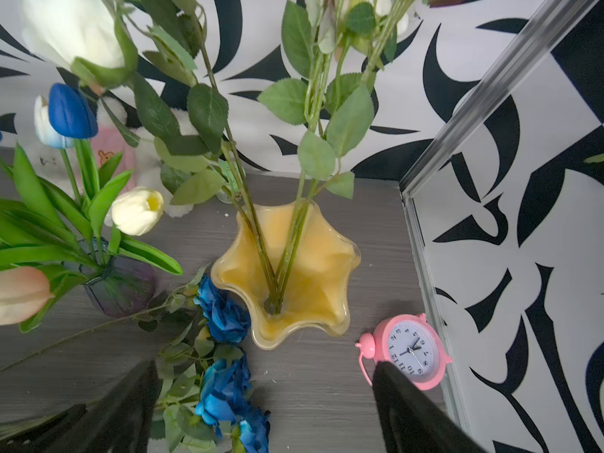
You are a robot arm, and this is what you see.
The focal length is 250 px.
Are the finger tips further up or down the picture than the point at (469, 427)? up
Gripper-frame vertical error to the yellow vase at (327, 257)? down: 6.5 cm
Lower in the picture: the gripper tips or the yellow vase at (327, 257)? the gripper tips
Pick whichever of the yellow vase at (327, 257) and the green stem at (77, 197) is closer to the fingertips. the yellow vase
